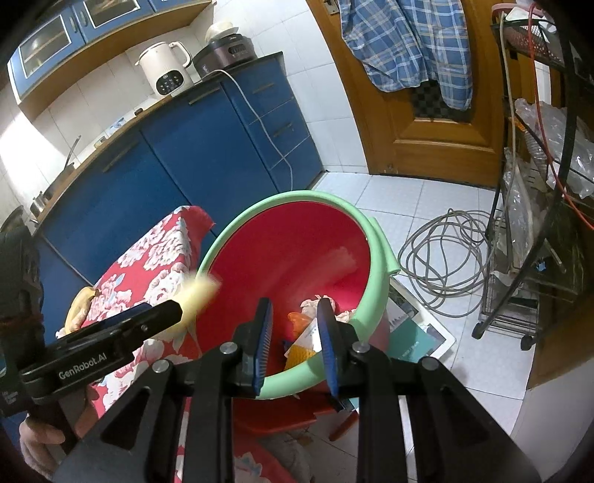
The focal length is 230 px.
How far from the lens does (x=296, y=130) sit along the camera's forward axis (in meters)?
1.092

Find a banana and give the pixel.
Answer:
(79,302)

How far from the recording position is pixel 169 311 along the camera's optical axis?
0.148m

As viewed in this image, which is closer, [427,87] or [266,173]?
[427,87]

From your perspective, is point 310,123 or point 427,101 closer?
point 427,101

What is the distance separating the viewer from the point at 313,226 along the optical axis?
0.317 m

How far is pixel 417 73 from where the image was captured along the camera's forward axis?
541 mm

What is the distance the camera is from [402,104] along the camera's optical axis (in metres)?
0.756

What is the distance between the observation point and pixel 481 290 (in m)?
0.559

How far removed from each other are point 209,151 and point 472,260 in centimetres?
105.2

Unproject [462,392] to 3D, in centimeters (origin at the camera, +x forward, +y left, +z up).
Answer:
(4.8, -5.4, -4.8)

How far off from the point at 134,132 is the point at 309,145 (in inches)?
35.79

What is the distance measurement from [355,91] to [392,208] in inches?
22.17

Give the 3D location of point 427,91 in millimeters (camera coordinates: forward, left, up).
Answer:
(643, -532, 623)

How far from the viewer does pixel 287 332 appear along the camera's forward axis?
0.418m

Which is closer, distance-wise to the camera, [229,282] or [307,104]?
[229,282]

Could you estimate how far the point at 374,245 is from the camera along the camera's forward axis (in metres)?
0.194

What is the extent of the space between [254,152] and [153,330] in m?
0.932
